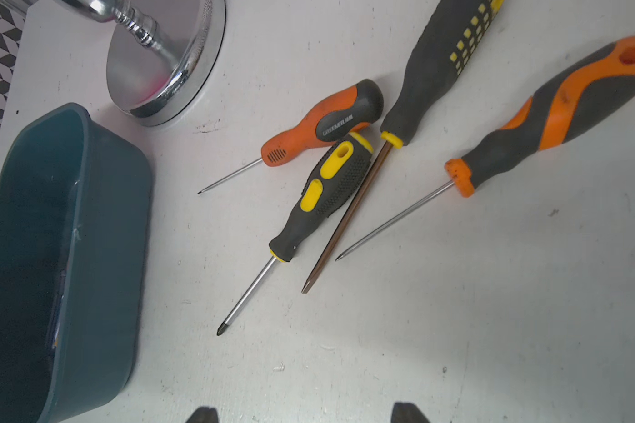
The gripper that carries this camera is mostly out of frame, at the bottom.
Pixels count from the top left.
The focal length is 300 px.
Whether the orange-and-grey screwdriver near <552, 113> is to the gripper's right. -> yep
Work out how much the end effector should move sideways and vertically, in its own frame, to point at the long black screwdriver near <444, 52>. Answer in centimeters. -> 7.5 centimeters to the right / 9.8 centimeters up
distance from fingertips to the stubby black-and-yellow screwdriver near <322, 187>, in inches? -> 4.3 inches
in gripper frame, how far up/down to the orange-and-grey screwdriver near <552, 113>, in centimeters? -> 7.6 centimeters up
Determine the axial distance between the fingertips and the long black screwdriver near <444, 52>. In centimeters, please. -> 10.6 centimeters
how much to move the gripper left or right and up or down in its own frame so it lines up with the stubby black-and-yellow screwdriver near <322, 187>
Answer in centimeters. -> 2.1 centimeters to the right / 3.7 centimeters up
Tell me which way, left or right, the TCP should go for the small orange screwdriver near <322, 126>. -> right
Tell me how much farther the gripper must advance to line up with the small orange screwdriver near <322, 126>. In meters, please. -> 0.123 meters
